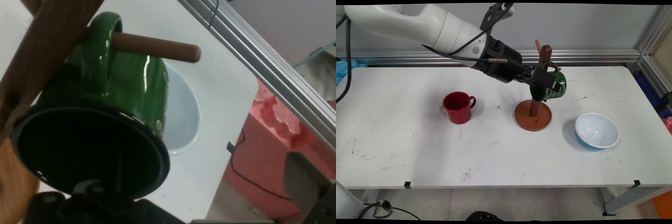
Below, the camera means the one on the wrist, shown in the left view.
[request] How long is the peg near (x=157, y=46), as best you can tell? Answer in centimetres. Answer in JSON.
[reply] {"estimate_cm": 4.6}
